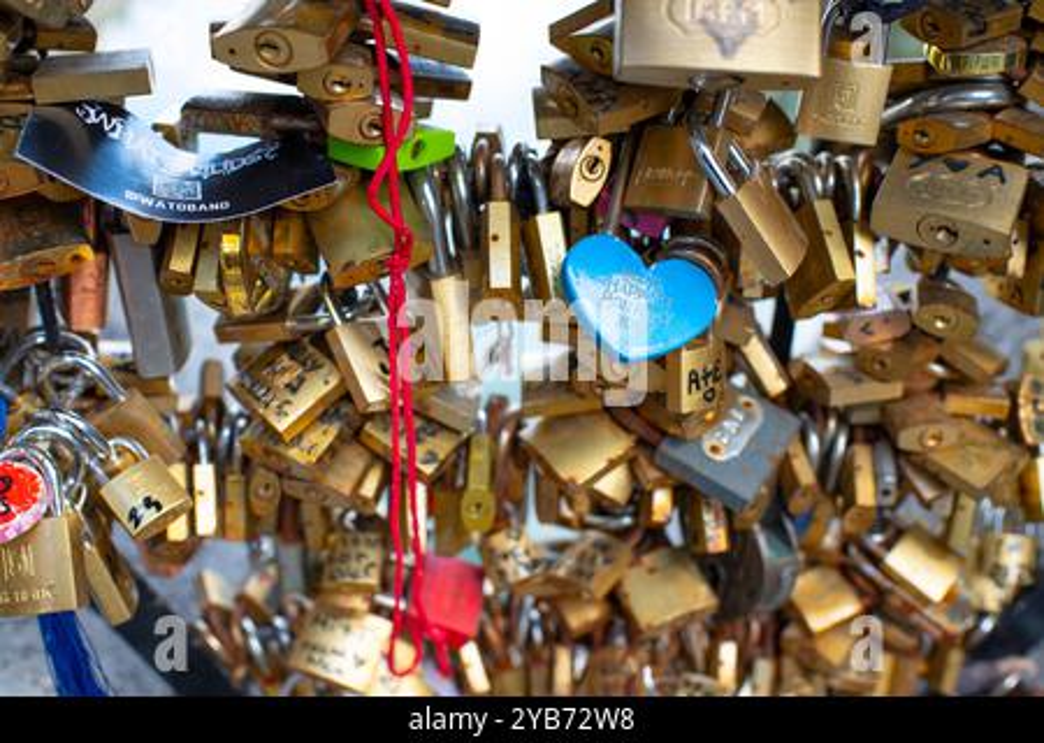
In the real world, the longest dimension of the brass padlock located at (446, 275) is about 7.1 centimeters.
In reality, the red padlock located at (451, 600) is 3.3 centimeters wide.
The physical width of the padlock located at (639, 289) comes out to 4.6 centimeters.
